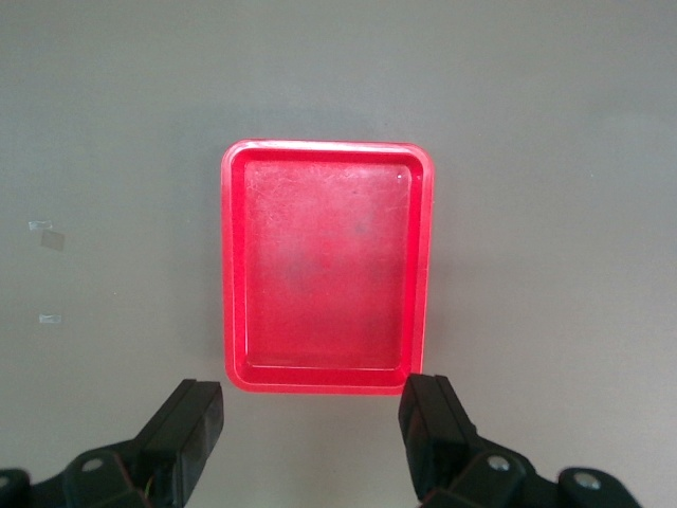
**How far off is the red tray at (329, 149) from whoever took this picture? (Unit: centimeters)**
about 51.0 centimeters

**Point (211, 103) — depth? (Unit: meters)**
about 0.521 meters

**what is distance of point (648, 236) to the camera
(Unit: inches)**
about 21.5 inches

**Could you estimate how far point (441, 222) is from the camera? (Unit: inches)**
about 21.5 inches

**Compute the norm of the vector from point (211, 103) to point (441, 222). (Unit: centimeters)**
about 33.7 centimeters

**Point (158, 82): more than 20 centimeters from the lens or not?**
yes

